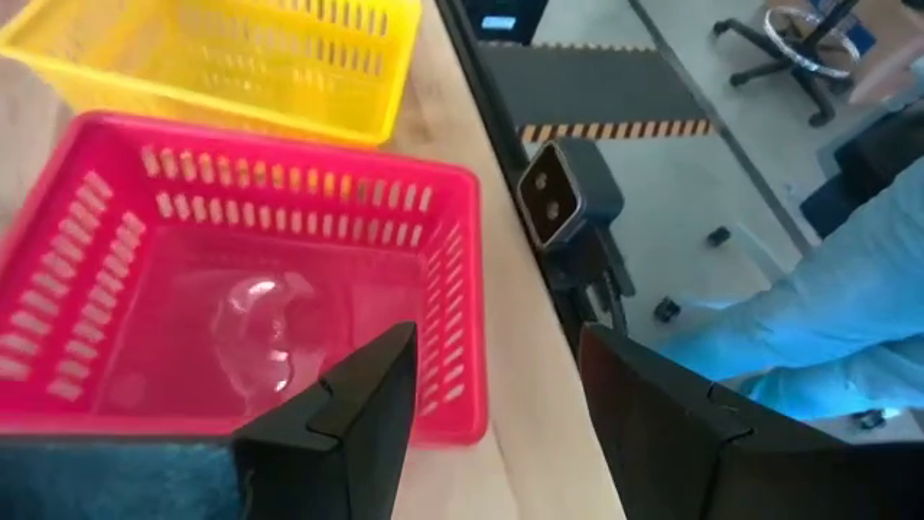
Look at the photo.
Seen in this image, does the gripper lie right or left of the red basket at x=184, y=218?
right
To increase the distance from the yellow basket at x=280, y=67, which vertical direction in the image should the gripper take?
down
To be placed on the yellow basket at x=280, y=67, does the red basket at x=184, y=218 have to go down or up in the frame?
up
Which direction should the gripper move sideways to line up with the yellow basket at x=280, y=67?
left
